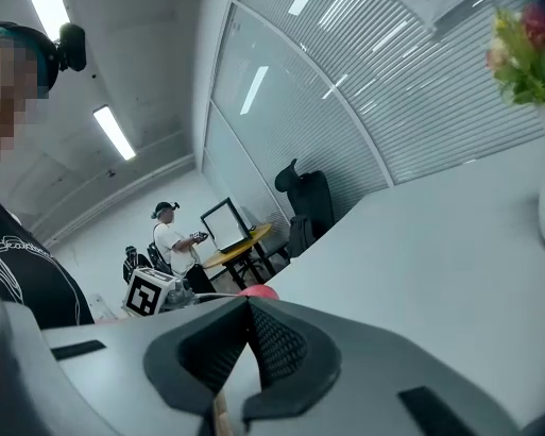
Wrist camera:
depth of the point at (226,143) relative to the point at (277,152), how much more
[centimetres] ~62 centimeters
depth of the point at (360,158) relative to the point at (401,225), how much more
[centimetres] ~40 centimeters
depth of the point at (190,117) relative to the point at (340,145), how much more
[centimetres] ~148 centimeters
